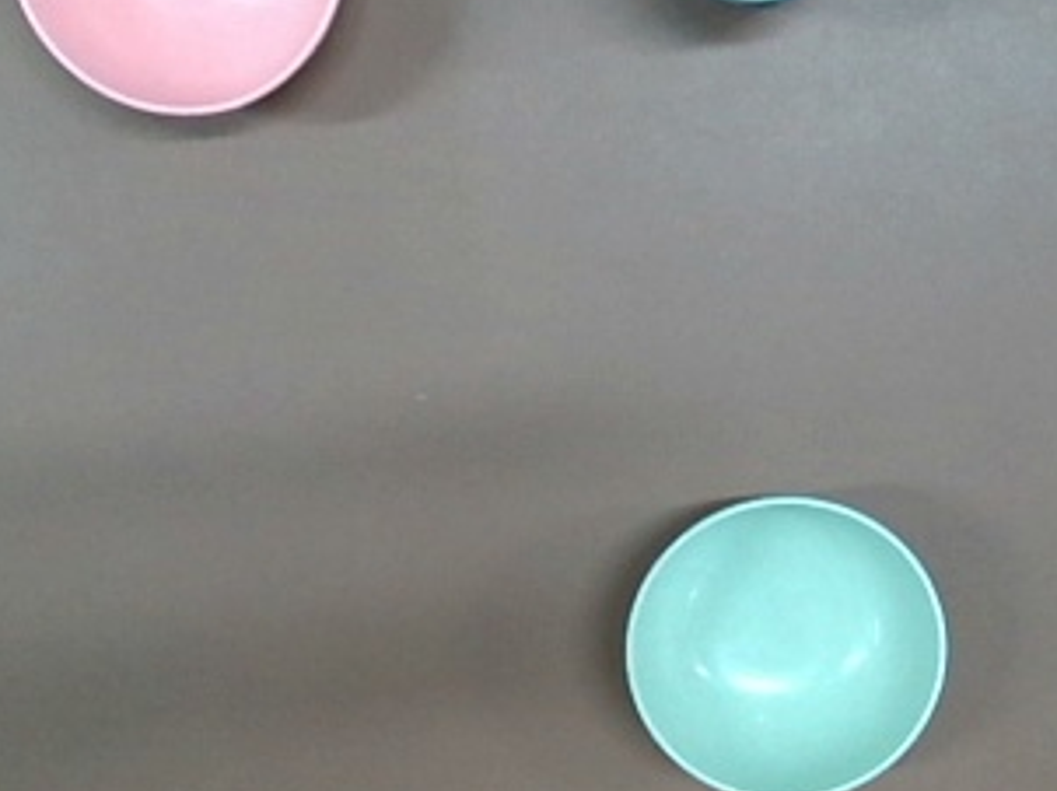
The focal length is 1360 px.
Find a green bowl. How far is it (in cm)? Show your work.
Position in the image: (785, 624)
Edge pixels: (676, 760), (896, 540)
Size in pixels = sqrt((896 - 676)^2 + (760 - 540)^2) = 311 px
Physical size ≈ 13.6 cm
Distance = focal length * physical size / size in pixels = 1360 * 13.6 / 311 = 59.5 cm
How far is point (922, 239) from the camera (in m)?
0.594
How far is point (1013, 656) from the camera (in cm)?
62.5
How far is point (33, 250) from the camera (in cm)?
60.3
